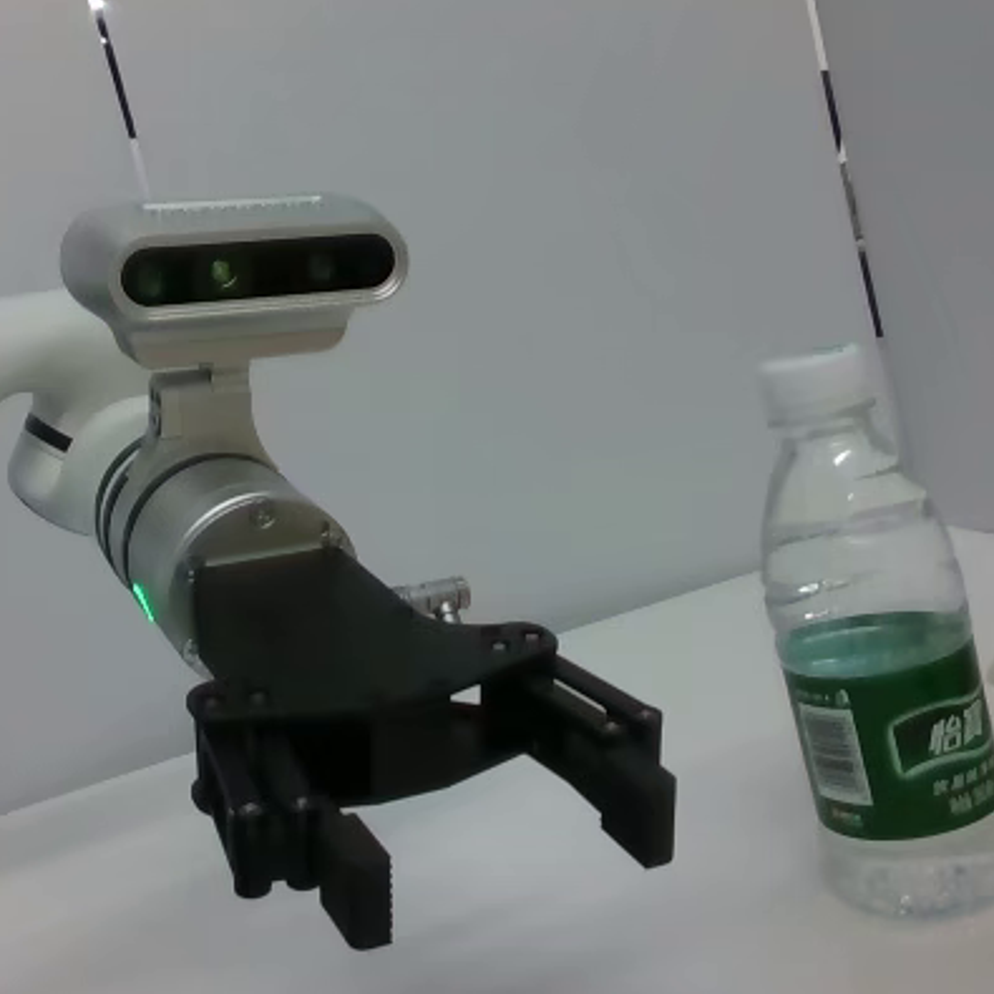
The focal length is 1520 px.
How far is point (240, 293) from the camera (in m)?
0.393
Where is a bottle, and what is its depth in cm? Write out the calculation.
Location: (887, 655)
Edge pixels: (812, 354), (934, 914)
Apparent size = sqrt((934 - 812)^2 + (914 - 354)^2) = 573 px
Real size: about 17.7 cm
Depth = focal length * real size / apparent size = 1520 * 17.7 / 573 = 47.0 cm
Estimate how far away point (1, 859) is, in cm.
76.7
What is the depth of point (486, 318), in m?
0.895
